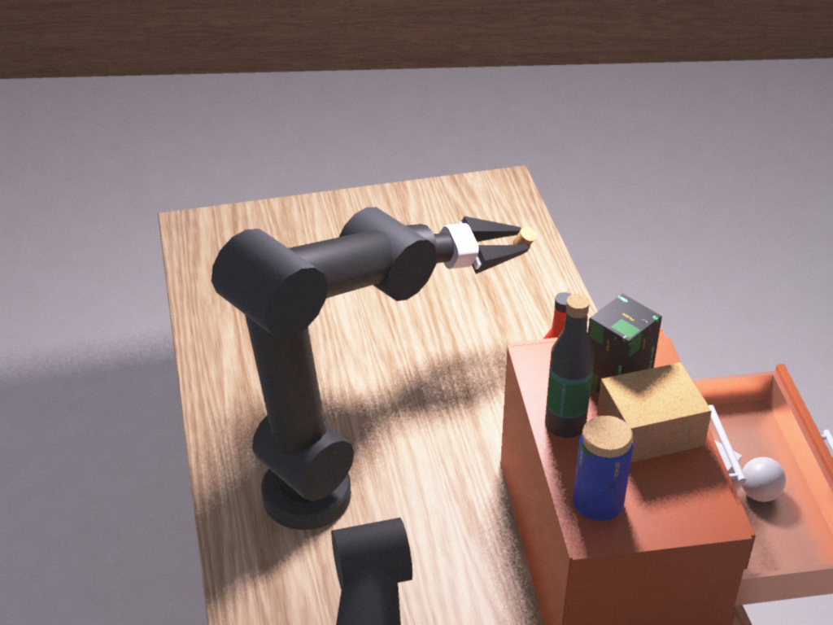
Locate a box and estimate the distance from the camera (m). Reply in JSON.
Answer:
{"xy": [657, 409], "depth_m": 1.820}

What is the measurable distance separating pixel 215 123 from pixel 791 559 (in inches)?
116.10

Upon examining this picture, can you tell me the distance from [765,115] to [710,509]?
2.930m

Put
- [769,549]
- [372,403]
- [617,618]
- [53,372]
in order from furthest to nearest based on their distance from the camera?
[53,372], [372,403], [769,549], [617,618]

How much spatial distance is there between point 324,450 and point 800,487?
73.1 cm

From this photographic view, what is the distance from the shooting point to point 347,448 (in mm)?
2040

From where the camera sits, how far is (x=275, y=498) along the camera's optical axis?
6.845ft

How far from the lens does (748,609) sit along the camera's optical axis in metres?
2.936

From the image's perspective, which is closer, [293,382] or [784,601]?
[293,382]

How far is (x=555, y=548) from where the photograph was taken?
5.926ft

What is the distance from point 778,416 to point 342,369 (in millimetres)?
754

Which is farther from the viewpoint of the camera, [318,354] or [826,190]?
[826,190]

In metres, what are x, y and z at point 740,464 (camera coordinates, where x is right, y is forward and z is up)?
(0.506, 2.060, -0.237)

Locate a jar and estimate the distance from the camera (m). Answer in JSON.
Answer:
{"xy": [603, 468], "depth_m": 1.688}

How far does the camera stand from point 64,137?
435.4 cm

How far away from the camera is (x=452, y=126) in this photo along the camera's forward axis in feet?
14.432

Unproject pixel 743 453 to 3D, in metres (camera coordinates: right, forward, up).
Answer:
(0.515, 2.076, -0.222)

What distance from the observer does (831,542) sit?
76.51 inches

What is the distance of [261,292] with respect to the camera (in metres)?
1.743
